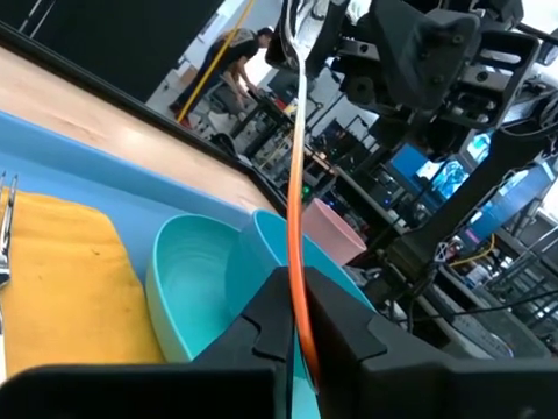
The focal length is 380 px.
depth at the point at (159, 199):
15.1 in.
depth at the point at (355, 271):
30.3 in.
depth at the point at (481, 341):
37.7 in.
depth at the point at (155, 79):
97.8 in.
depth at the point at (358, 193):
50.5 in.
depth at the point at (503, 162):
22.3 in.
